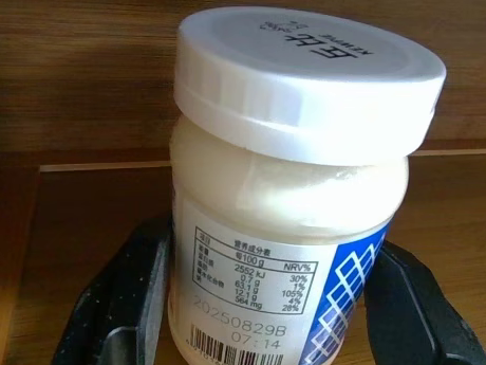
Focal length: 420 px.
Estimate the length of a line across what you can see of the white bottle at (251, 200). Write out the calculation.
Real size ≈ 4.5 cm
Endpoints: (174, 193), (393, 213)
Size in pixels = √((393 - 174)² + (213 - 193)²) = 220 px
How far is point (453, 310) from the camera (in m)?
0.079
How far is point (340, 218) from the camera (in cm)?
7.7
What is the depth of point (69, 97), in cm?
19.2
